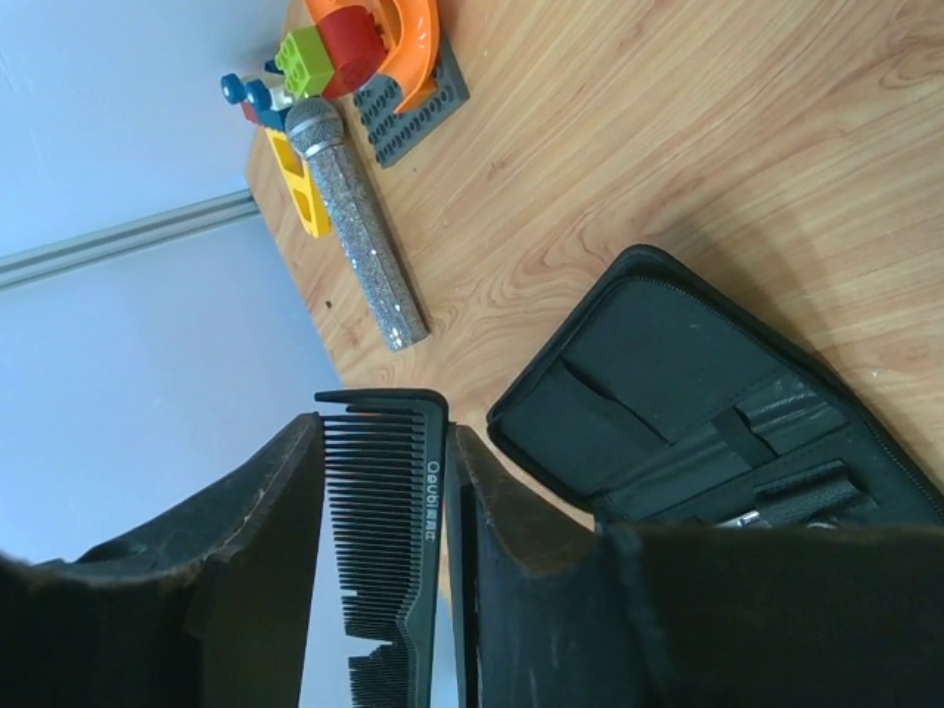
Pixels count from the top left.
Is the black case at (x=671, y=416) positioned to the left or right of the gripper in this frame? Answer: My answer: right.
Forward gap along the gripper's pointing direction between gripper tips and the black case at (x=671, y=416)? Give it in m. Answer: 0.109 m or so.
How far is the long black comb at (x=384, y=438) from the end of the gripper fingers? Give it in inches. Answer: The long black comb at (x=384, y=438) is 0.2 in away.
